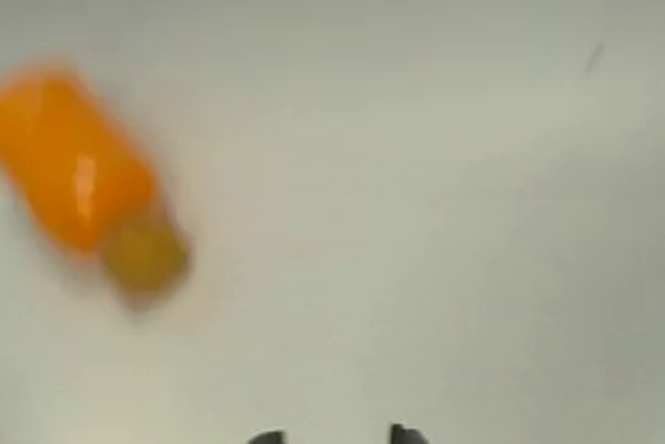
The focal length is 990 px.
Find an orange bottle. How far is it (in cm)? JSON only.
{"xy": [93, 193], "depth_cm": 45.4}
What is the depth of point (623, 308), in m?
0.399
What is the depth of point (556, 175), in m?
0.433
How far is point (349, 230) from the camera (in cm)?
45.9
